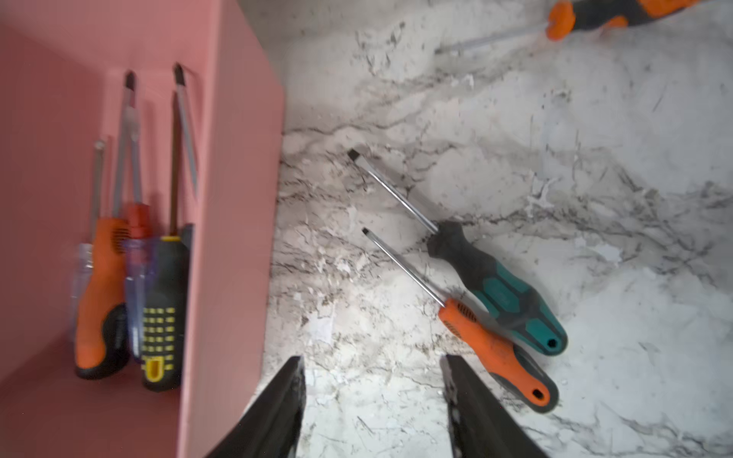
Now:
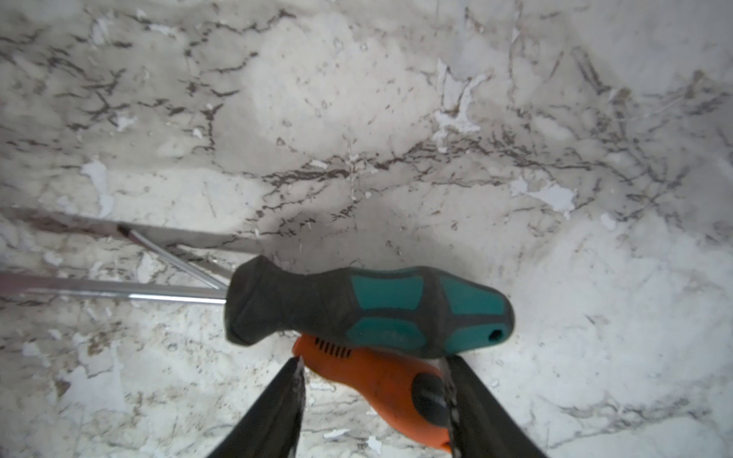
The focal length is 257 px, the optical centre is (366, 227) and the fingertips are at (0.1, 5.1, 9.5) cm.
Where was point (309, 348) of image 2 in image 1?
[453, 310]
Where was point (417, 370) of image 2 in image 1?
[514, 342]
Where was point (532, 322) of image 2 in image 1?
[592, 337]
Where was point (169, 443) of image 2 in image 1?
[346, 371]
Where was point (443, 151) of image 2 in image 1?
[531, 217]
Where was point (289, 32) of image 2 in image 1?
[452, 154]
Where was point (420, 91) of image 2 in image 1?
[518, 184]
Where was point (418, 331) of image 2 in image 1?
[518, 304]
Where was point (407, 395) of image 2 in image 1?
[511, 352]
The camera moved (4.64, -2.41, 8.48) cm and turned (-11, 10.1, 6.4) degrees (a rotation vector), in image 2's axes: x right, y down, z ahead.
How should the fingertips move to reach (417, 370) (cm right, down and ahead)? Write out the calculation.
In image 1: (514, 342)
Lens distortion: small
Without the rotation = (514, 342) rotated by (11, -10.1, -6.4) degrees = (460, 268)
Disparity in y = 268 − 370 = -102 px
Pixels from centre = 268 − 227 = 41 px
Depth = (focal length × move down − pixels from centre × move ahead) / disparity = (257 × (-2.41) − 41 × 8.48) / (-102) = (-619.37 − 347.68) / (-102) = -967.05 / (-102) = 9.5 cm
Right of the camera ≈ 1.9 cm
Down from the camera ≈ 4.9 cm
From the fingertips = (right, down, depth) − fingertips = (1.9, 4.9, 9.5) − (0.1, 5.1, 9.5) = (1.8, -0.2, 0.0) cm
Would the fingertips close on that exact spot? yes
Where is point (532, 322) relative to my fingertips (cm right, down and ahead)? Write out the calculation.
In image 1: (592, 337)
Lens distortion: small
Without the rotation = (592, 337) rotated by (11, -10.1, -6.4) degrees = (520, 254)
Disparity in y = 254 − 322 = -68 px
Pixels from centre = 254 − 227 = 27 px
Depth = (focal length × move down − pixels from centre × move ahead) / disparity = (257 × (-2.41) − 27 × 8.48) / (-68) = (-619.37 − 228.96) / (-68) = -848.33 / (-68) = 12.5 cm
Right of the camera ≈ 8.1 cm
Down from the camera ≈ 4.3 cm
From the fingertips = (right, down, depth) − fingertips = (8.1, 4.3, 12.5) − (0.1, 5.1, 9.5) = (8.0, -0.8, 3.0) cm
Would the fingertips close on that exact spot? no
